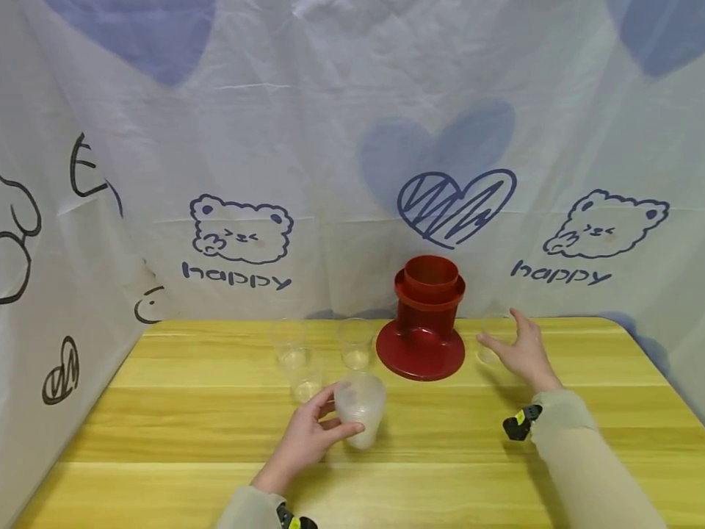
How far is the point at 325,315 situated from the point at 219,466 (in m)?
0.355

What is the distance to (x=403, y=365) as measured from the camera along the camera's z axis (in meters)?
0.734

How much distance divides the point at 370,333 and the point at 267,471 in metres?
0.288

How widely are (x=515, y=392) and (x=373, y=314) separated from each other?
0.312 m

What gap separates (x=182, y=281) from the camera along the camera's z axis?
72.5 cm

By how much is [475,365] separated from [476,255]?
232mm

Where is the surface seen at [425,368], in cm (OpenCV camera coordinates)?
(14.5, 22.7, 72.7)

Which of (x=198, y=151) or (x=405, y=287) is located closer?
(x=198, y=151)

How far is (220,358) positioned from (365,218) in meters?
0.415

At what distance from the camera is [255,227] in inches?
25.00

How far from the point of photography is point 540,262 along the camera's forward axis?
2.253 feet

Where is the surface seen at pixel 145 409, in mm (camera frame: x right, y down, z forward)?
(-351, 272, 626)

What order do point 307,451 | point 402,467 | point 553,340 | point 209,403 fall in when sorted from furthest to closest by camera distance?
point 553,340
point 209,403
point 402,467
point 307,451

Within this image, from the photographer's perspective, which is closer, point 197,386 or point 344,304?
point 197,386

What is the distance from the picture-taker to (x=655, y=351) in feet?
2.288

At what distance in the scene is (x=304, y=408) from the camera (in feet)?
1.657

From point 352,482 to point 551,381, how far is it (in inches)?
12.54

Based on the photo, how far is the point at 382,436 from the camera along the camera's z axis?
58.5cm

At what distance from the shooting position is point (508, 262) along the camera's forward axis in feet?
2.251

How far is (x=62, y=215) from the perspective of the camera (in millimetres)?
554

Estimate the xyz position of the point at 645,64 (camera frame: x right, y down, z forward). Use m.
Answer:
(0.360, -0.272, 0.452)

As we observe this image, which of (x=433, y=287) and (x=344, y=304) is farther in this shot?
(x=344, y=304)

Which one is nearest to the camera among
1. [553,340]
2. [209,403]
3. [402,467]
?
[402,467]
